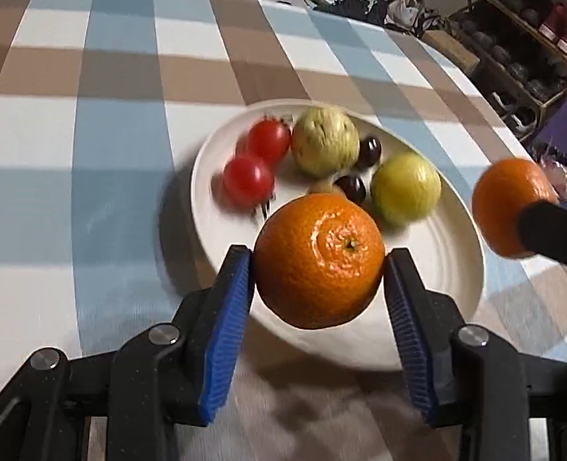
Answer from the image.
Q: Order the orange at (320, 270) and point (139, 277) by distance to the camera: which is closest?
A: The orange at (320, 270)
Q: What's the depth of point (150, 145) in this frame?
A: 287mm
Q: Seen from the camera, which is farther off, point (1, 337) or point (398, 221)?
A: Point (398, 221)
Q: Roughly how far is point (248, 412) from the orange at (320, 270) in the actual scene?
A: 124mm
Q: Tell me the distance from the camera to point (437, 318).
A: 87mm
Q: Which has the larger depth value, point (248, 412) or point (200, 364)?
A: Point (248, 412)
Q: Please estimate how far point (139, 277) lies from point (437, 318).
A: 184mm
